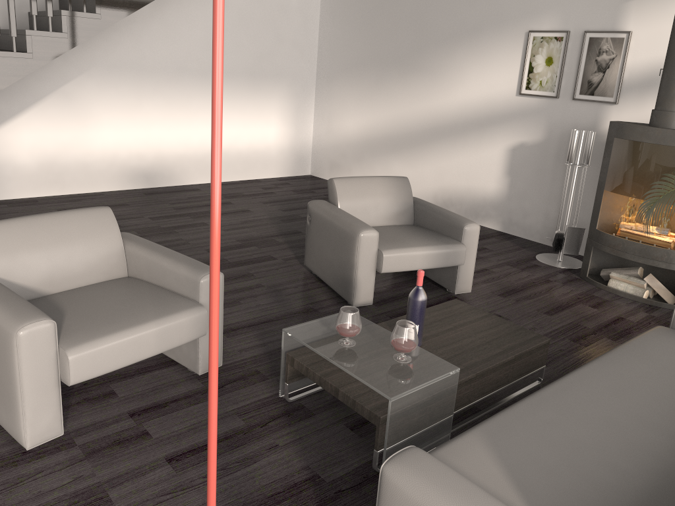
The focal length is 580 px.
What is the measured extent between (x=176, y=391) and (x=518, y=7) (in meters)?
4.62

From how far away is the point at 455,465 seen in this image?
1670 mm

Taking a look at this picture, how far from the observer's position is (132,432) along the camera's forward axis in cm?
237

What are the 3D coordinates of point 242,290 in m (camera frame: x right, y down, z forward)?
(-0.63, 0.40, 3.91)

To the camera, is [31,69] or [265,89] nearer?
[31,69]

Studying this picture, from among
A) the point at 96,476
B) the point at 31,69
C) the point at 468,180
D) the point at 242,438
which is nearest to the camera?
the point at 96,476

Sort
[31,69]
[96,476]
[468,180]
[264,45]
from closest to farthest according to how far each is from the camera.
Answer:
[96,476], [31,69], [468,180], [264,45]

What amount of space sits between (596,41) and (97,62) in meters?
4.75

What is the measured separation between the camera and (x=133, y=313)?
2.48 metres

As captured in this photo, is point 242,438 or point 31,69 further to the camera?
point 31,69

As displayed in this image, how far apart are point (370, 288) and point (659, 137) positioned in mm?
2241

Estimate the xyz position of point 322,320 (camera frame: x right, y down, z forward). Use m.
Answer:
(-0.07, 0.42, 2.71)

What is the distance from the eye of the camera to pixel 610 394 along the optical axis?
2.11 meters

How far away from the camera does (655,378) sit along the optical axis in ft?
7.40

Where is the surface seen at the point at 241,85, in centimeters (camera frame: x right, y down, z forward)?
(-116, -176, 709)

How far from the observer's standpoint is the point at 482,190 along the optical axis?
5995 mm

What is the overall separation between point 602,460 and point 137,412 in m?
1.82

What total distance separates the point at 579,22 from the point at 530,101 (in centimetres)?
78

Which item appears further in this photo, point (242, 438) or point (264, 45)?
point (264, 45)

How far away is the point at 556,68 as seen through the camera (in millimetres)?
5221

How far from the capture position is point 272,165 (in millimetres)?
7687

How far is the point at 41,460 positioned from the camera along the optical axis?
2.18 m

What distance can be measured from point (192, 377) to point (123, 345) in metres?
0.58
